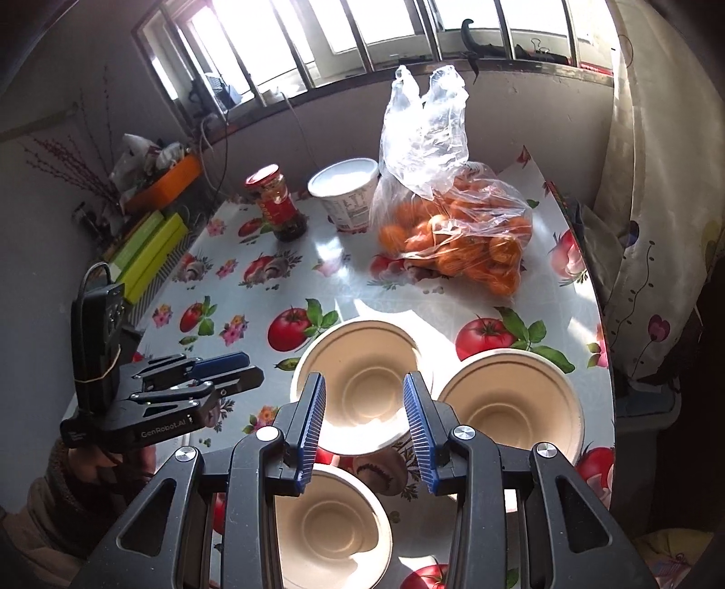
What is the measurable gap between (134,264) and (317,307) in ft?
1.79

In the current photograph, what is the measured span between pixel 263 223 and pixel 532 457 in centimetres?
63.4

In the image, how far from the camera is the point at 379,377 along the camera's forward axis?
0.28m

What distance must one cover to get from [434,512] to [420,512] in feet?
0.04

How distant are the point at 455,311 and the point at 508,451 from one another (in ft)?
0.81

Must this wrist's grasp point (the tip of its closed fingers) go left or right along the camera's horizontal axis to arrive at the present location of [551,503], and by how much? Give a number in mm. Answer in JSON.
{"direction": "right", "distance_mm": 46}

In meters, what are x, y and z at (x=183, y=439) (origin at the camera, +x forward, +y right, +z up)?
(0.297, -0.248, -0.183)

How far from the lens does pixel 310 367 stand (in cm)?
27.1

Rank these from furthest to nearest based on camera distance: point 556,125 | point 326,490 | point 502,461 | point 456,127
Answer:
point 556,125 → point 326,490 → point 456,127 → point 502,461

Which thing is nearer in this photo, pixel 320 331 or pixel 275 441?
pixel 275 441

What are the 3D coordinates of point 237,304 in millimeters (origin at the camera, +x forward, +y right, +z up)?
(432, -208, 6)

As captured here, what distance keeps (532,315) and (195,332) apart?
51.2 cm

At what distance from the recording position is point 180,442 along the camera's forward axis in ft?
0.96

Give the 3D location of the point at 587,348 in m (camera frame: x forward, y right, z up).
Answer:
(0.210, 0.227, -0.041)

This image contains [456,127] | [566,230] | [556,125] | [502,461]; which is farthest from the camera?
[556,125]

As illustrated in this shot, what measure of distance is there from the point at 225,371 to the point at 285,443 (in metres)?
0.18

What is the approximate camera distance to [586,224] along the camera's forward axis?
17.45 inches

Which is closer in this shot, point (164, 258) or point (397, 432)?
point (397, 432)

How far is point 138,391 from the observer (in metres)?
0.15

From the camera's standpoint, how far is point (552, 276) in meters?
0.28

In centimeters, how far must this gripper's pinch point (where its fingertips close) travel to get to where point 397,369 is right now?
14.8

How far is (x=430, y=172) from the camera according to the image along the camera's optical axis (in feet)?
0.65

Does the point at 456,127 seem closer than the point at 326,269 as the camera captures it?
Yes

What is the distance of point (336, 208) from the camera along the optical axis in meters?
0.41

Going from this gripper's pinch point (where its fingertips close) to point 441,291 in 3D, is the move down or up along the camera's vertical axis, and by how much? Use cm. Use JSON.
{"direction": "up", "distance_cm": 5.6}

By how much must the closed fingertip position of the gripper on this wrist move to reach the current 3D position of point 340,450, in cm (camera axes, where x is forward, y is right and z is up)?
(7.2, -1.9, -7.7)

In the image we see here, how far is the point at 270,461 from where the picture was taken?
67 millimetres
